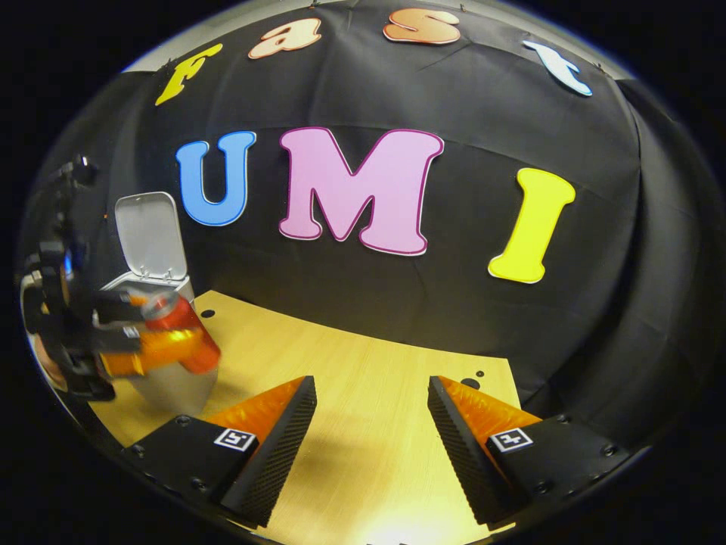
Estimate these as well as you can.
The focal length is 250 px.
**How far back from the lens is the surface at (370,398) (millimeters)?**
Approximately 485 millimeters.

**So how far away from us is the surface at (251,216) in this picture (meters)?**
Its depth is about 0.58 meters.

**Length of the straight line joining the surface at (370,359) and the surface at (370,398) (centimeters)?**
Just about 15 centimeters.

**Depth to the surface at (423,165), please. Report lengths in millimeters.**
Somewhere near 420 millimeters.

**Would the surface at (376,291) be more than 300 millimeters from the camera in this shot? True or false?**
true

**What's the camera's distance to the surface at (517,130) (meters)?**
The depth is 0.33 meters.

